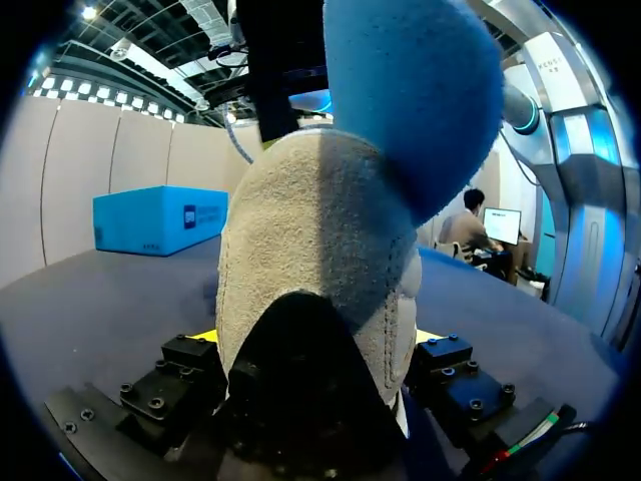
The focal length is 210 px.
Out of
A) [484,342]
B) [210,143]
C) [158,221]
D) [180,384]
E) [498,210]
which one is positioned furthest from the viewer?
[210,143]

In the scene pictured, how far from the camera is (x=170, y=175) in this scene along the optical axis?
1947mm

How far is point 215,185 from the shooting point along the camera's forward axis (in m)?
2.458

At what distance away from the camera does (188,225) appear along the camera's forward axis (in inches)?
16.92

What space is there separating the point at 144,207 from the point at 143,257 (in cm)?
10.0

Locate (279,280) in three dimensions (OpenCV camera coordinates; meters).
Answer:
(-0.010, 0.009, 0.052)

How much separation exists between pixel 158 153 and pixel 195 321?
253.0 cm

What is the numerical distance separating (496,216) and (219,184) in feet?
11.419

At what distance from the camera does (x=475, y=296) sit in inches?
8.99

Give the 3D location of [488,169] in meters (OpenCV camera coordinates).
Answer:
(2.166, -0.964, 1.934)

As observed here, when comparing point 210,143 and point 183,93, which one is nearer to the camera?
point 210,143

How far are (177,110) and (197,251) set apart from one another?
20.773ft

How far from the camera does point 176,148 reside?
1899mm

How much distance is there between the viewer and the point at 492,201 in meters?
2.012

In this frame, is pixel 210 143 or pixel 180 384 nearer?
pixel 180 384

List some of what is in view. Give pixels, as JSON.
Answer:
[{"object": "insole", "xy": [411, 100]}]

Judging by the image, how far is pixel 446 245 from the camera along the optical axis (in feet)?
5.463

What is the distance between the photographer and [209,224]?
54.7 centimetres
